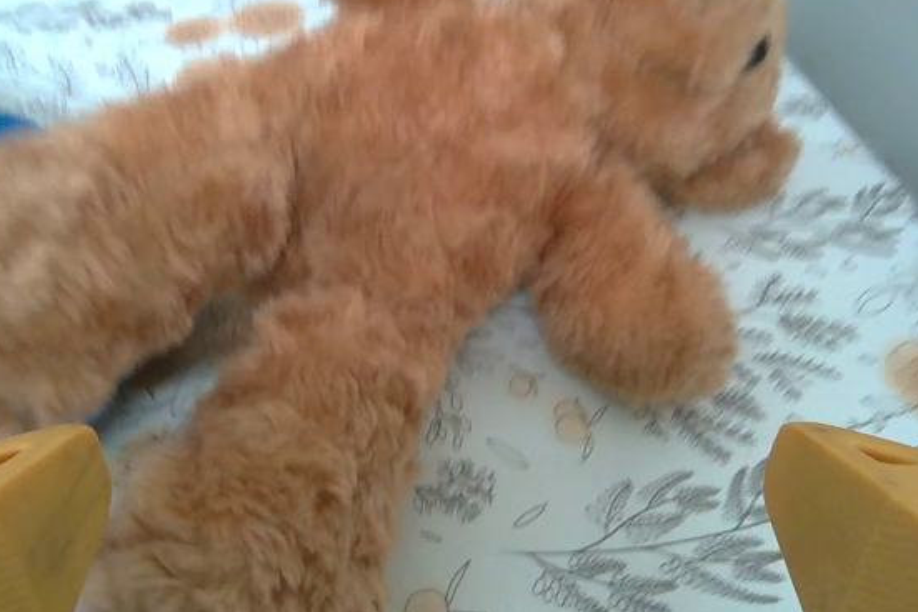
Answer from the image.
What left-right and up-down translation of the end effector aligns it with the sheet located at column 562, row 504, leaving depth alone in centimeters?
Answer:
Right 3.6 centimeters / down 8.3 centimeters
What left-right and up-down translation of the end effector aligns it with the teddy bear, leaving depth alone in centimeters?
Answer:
Right 0.5 centimeters / up 0.6 centimeters
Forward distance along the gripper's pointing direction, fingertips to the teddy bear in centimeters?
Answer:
11.1 centimeters
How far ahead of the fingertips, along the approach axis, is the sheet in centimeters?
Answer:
6.2 centimeters
